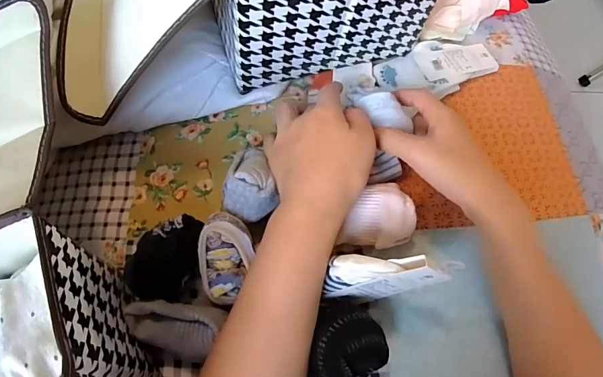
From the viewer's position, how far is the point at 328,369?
26.3 centimetres

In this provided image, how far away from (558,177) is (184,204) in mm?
372

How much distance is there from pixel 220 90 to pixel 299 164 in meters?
0.16

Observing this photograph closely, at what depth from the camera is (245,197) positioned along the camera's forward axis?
32.7 cm

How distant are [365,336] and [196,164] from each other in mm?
232

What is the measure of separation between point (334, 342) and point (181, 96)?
0.920ft

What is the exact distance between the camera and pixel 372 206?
12.63 inches

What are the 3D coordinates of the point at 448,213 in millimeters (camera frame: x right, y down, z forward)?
(133, 23, 357)

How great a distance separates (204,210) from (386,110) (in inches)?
7.35

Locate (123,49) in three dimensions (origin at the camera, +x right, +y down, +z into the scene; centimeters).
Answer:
(-17.9, -13.3, 36.4)

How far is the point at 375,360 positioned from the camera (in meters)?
0.28

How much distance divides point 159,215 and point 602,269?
0.43 m

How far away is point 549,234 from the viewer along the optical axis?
333mm

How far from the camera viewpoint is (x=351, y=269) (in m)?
0.28

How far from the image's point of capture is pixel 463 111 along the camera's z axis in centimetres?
41.2

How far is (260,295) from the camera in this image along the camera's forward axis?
26.9cm

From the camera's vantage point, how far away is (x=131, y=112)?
380 mm

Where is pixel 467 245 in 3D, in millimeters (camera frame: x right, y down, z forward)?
(144, 51, 339)
